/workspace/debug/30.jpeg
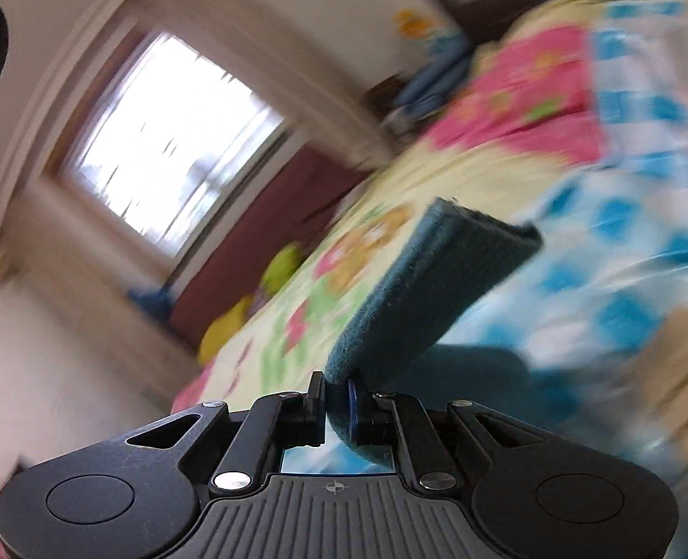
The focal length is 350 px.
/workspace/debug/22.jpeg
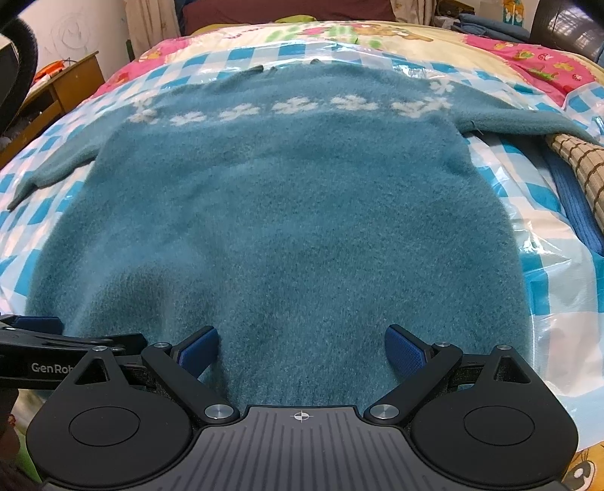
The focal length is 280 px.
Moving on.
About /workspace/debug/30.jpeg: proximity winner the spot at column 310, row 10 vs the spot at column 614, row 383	spot at column 614, row 383
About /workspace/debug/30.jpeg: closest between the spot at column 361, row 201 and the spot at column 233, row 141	spot at column 361, row 201
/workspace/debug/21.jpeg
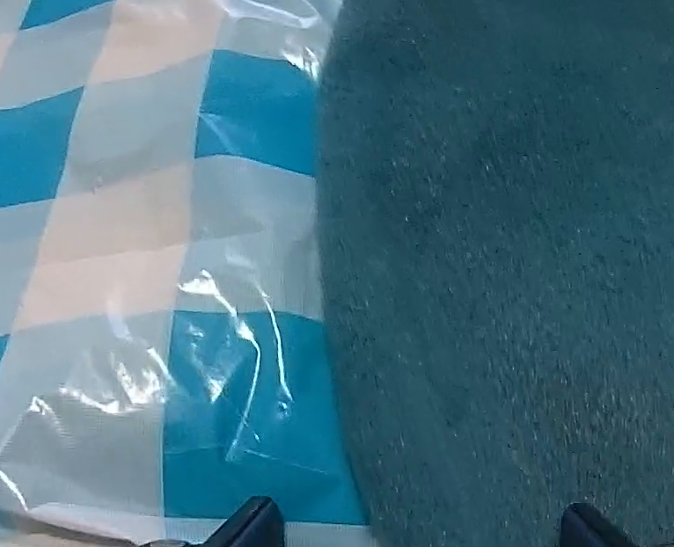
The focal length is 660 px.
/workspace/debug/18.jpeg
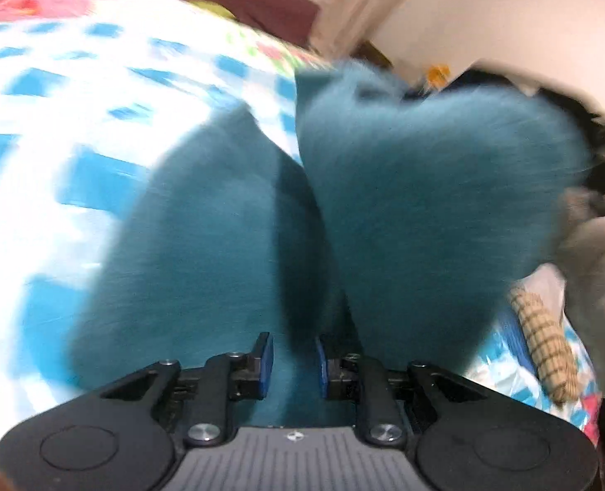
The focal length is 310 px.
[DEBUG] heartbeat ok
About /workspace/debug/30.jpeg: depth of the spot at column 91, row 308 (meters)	2.06
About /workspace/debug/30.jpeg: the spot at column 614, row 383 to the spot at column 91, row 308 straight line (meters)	2.76
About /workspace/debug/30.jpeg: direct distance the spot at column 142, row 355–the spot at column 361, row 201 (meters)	1.94
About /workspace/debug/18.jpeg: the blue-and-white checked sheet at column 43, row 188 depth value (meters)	0.14
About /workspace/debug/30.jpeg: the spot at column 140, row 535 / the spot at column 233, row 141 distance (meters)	2.49
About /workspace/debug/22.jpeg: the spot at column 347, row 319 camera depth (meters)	0.15
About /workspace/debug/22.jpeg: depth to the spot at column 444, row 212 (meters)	0.18
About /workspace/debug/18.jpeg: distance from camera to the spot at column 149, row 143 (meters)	0.23
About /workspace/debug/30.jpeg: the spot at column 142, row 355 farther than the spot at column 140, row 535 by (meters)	2.11
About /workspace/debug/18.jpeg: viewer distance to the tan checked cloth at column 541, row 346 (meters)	0.36
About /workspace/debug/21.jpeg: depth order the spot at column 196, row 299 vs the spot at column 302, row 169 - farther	spot at column 302, row 169
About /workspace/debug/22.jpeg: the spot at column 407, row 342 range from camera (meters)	0.10
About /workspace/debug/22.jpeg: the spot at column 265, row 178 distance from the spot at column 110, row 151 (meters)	0.22
